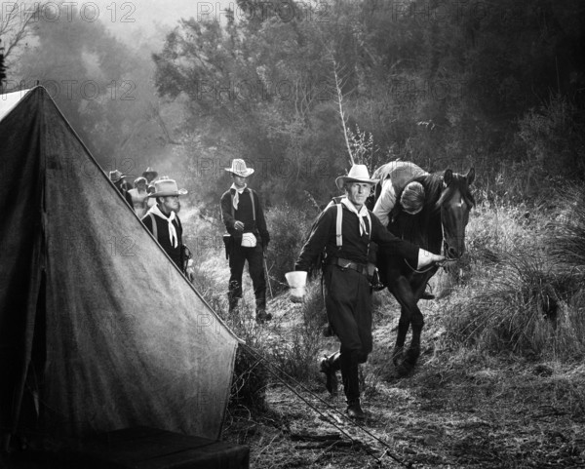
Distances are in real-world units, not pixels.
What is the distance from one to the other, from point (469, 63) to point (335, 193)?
3.55 metres

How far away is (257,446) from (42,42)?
108 ft

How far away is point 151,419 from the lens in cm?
508

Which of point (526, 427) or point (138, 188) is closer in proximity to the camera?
point (526, 427)

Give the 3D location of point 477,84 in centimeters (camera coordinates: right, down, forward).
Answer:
(318, -258, 1345)

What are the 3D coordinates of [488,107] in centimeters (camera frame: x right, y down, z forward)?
(338, -218, 1343)

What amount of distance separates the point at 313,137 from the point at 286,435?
437 inches

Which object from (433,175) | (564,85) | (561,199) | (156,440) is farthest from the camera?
(564,85)

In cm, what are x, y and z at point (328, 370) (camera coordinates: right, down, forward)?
(33, 127, 732)

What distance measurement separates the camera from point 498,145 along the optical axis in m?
13.5

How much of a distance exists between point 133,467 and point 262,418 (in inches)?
112

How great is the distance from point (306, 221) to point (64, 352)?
9.62m

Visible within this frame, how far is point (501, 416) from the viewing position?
6.48 meters

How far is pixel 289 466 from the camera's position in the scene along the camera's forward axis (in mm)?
5371

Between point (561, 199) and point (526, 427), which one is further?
point (561, 199)

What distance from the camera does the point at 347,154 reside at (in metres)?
15.7

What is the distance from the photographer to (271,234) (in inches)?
550

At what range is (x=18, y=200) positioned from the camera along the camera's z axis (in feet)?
14.9

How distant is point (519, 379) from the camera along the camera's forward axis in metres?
7.41

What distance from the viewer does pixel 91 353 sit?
4805 mm

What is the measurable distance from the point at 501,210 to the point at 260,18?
411 inches

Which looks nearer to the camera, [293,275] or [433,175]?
[293,275]

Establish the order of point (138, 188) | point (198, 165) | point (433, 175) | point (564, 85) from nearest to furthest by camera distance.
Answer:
point (433, 175) < point (564, 85) < point (138, 188) < point (198, 165)
